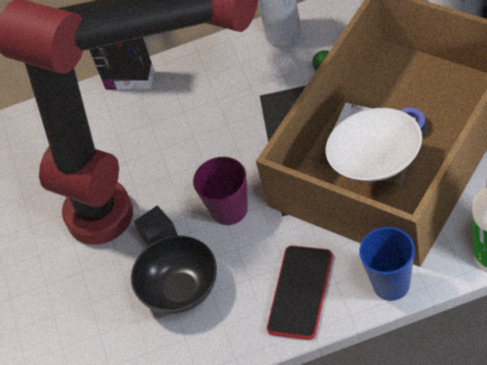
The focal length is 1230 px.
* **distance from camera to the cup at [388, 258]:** 1.77 m
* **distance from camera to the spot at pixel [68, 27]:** 1.62 m
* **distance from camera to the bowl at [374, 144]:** 1.83 m
